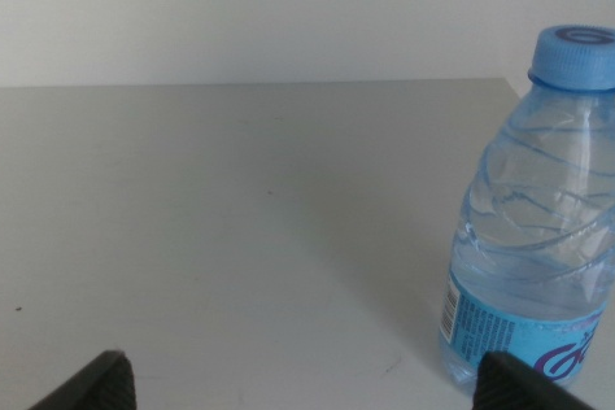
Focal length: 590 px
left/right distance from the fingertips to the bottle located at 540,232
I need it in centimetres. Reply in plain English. The lateral offset of the bottle located at 540,232 from the gripper fingertips is 9.2 cm to the right.
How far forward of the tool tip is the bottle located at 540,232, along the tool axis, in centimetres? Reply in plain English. Looking down the gripper's axis, the fingertips are behind the bottle located at 540,232 by 10.5 cm.
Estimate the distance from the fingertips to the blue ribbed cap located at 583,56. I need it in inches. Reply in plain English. The straight-line distance between the gripper tips and the blue ribbed cap located at 583,56 is 5.8 in.
